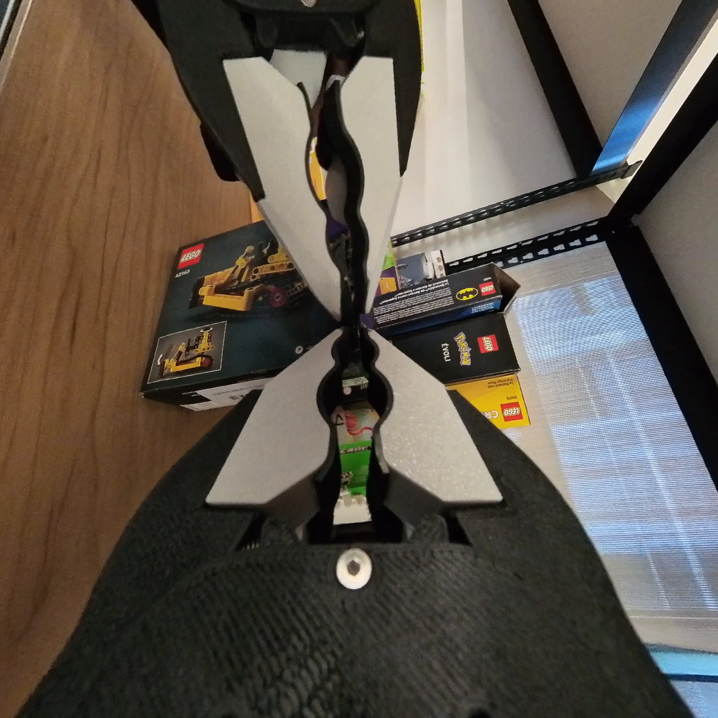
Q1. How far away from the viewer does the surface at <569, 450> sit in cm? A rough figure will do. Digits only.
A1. 57

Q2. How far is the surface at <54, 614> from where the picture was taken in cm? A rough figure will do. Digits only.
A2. 13

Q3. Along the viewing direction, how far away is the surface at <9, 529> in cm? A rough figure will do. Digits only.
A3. 12

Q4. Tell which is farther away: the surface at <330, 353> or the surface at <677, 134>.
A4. surface at <677, 134>

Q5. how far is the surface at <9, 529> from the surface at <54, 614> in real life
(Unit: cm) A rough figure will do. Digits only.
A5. 4

